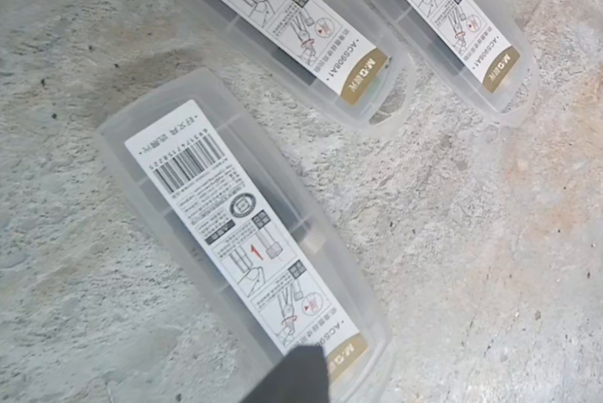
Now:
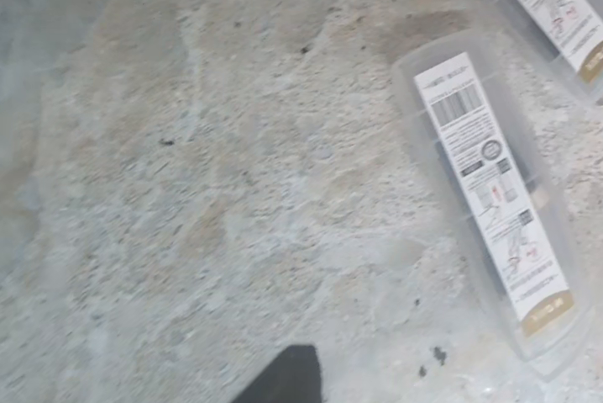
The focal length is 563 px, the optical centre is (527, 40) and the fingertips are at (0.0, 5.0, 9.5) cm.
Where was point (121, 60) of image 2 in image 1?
out of view
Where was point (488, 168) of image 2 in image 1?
[241, 227]
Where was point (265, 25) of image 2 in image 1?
out of view
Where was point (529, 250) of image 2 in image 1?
[306, 304]
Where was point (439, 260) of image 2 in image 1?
[201, 341]
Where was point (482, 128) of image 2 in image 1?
[226, 184]
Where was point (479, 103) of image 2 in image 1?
[220, 154]
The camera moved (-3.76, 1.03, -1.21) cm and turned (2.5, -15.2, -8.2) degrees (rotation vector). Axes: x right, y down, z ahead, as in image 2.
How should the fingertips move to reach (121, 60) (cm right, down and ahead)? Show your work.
In image 1: out of view, so can't triangulate
Depth ~ 20.8 cm
Right of the camera = (x - centre x) * depth / focal length = (121 - 527) * 20.8 / 563 = -15.0 cm
Down from the camera = (y - centre y) * depth / focal length = (60 - 40) * 20.8 / 563 = 0.7 cm
Offset = (right, down, depth) - fingertips = (-15.0, 0.7, 20.8) - (0.0, 5.0, 9.5) = (-15.0, -4.3, 11.3) cm
Between the fingers? no
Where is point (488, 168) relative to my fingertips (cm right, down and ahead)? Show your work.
In image 1: (241, 227)
Lens distortion: small
Corrected for the turn = (241, 227) rotated by (-2.5, 15.2, 8.2) degrees = (385, 206)
Parallax in x = 385 - 488 = -103 px
Pixels from centre = 385 - 527 = -142 px
Depth = (focal length * move right - pixels from centre * move ahead) / parallax = (563 * (-3.76) - (-142) * (-1.21)) / (-103) = (-2116.88 - 171.82) / (-103) = -2288.7 / (-103) = 22.2 cm
Right of the camera ~ -1.5 cm
Down from the camera ~ 4.7 cm
Offset = (right, down, depth) - fingertips = (-1.5, 4.7, 22.2) - (0.0, 5.0, 9.5) = (-1.5, -0.3, 12.7) cm
Between the fingers? no
